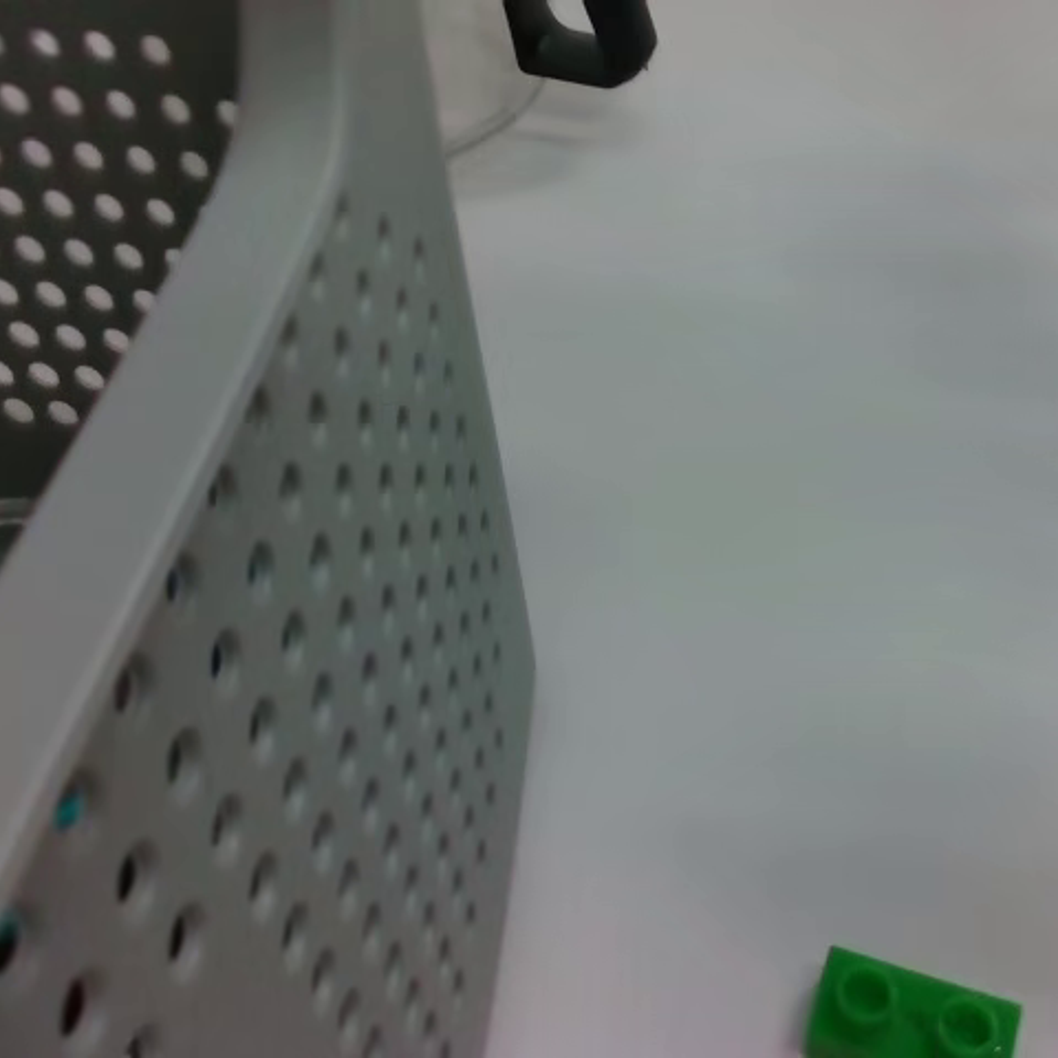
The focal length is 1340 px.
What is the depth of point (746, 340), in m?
0.334
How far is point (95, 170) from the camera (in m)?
0.231
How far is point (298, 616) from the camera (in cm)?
13.0
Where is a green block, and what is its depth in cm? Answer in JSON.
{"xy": [915, 1012], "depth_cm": 21.1}
